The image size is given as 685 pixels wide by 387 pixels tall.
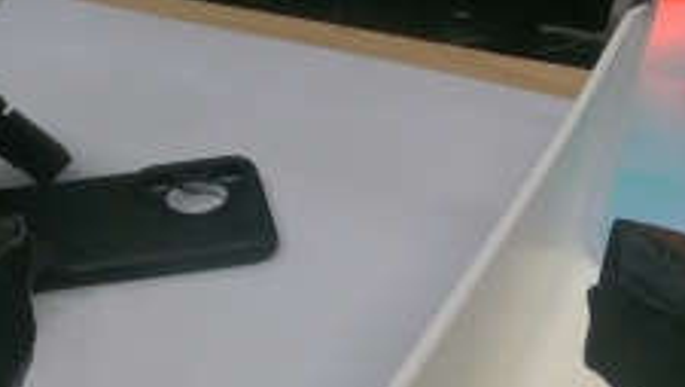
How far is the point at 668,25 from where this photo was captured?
0.898ft

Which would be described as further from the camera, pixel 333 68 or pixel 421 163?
pixel 333 68

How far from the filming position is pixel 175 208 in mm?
310

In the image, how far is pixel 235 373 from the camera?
0.236m

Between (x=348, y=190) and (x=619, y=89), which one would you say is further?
(x=348, y=190)

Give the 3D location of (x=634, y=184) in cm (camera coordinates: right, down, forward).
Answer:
(12.0, -0.3, 29.6)

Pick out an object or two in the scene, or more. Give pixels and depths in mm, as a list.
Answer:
- glossy white rectangular bin (449, 355): 135 mm

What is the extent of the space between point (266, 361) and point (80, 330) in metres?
0.076

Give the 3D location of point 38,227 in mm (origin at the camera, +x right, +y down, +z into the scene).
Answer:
(-142, 15, 291)

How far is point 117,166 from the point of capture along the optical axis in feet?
1.161

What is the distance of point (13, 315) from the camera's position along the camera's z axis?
0.266ft

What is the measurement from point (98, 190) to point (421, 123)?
0.190 meters

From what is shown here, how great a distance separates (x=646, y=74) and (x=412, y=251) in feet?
0.383

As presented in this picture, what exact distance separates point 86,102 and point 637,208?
1.063 ft

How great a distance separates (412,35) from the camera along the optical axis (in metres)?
2.058

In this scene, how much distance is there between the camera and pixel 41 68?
0.470m

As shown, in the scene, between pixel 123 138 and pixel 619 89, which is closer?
pixel 619 89

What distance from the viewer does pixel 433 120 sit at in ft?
1.324
